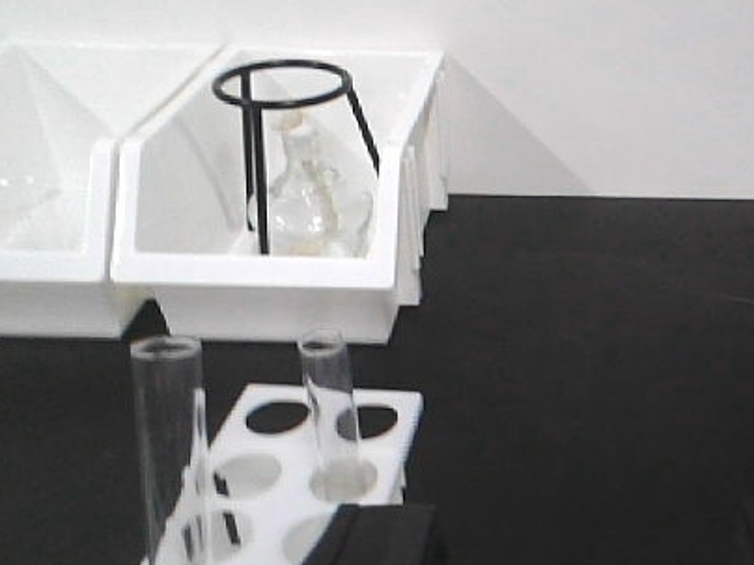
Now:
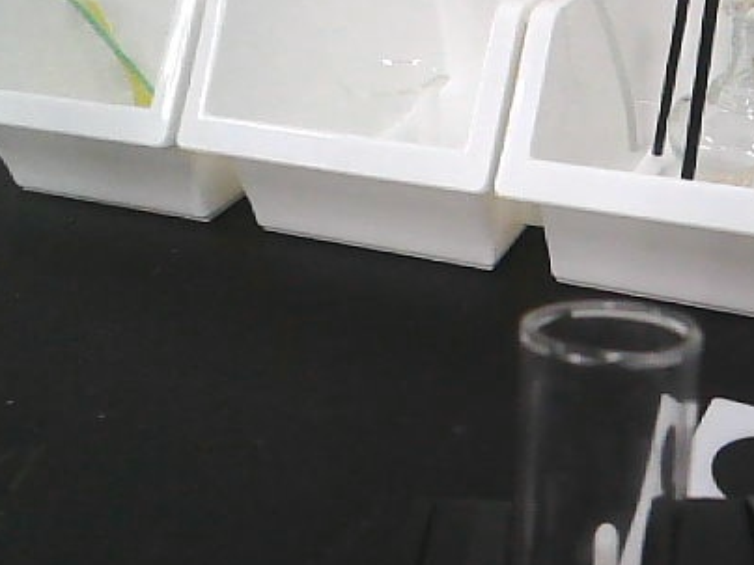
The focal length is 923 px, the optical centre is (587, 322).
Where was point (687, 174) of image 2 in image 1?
[264, 249]
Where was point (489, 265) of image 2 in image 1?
[117, 335]
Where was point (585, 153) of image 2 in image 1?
[184, 241]
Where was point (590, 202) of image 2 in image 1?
[187, 279]
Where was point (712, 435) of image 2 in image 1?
[246, 403]
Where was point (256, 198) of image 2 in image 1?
out of view
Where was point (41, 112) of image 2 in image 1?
out of view
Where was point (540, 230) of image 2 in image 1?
[155, 303]
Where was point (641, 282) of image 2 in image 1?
[239, 330]
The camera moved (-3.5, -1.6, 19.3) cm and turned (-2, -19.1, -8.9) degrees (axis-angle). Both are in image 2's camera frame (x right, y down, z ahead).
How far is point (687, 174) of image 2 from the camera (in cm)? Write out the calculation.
In image 1: (264, 249)
Lens distortion: small
With the camera's turn undone = (264, 249) rotated by (2, 19.1, 8.9) degrees = (599, 198)
Shift in x = 599 - 687 = -88 px
Pixels from centre = 599 - 587 = 12 px
Depth = (focal length · move right - pixels from centre · move ahead) / shift = (923 · (-3.5) - 12 · 19.3) / (-88) = (-3230.5 - 231.6) / (-88) = -3462.1 / (-88) = 39.3 cm
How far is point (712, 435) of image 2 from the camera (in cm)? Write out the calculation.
In image 1: (246, 403)
Lens distortion: small
With the camera's turn undone = (246, 403) rotated by (2, 19.1, 8.9) degrees = (562, 339)
Shift in x = 562 - 712 = -150 px
Pixels from centre = 562 - 587 = -25 px
Depth = (focal length · move right - pixels from centre · move ahead) / shift = (923 · (-3.5) - (-25) · 19.3) / (-150) = (-3230.5 - (-482.5)) / (-150) = -2748 / (-150) = 18.3 cm
